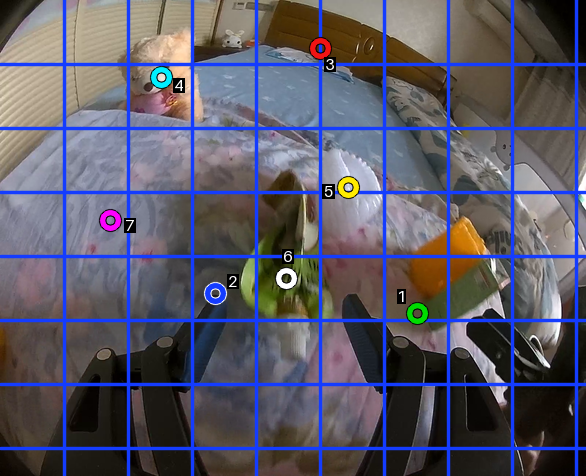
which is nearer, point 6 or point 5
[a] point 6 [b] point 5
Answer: [a] point 6
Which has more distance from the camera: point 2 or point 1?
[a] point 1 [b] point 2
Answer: [a] point 1
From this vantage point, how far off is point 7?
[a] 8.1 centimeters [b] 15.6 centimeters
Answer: [b] 15.6 centimeters
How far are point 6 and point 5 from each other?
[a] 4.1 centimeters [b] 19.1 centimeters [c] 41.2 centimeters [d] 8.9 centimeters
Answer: [d] 8.9 centimeters
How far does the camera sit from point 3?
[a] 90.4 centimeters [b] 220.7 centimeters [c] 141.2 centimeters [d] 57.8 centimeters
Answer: [c] 141.2 centimeters
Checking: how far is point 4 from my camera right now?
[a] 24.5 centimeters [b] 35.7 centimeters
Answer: [a] 24.5 centimeters
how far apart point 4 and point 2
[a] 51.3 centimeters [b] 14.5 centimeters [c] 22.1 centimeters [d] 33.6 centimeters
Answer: [d] 33.6 centimeters
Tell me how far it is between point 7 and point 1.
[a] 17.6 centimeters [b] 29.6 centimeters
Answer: [b] 29.6 centimeters
